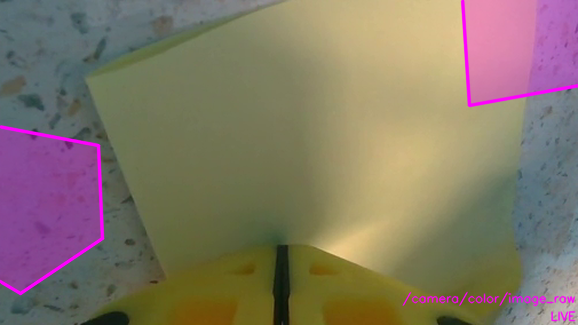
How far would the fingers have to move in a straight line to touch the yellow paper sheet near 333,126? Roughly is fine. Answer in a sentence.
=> The gap is 3 centimetres.
